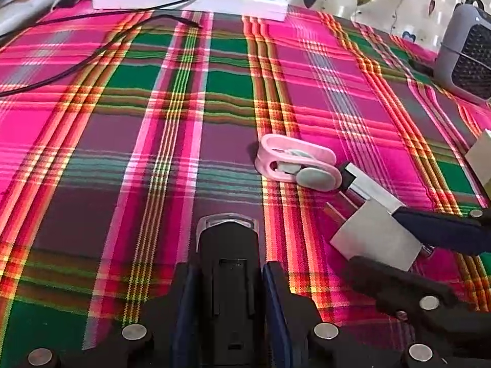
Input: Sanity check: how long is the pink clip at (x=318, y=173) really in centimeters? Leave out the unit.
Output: 4.8
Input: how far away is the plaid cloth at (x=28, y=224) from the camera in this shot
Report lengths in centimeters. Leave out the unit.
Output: 13.5
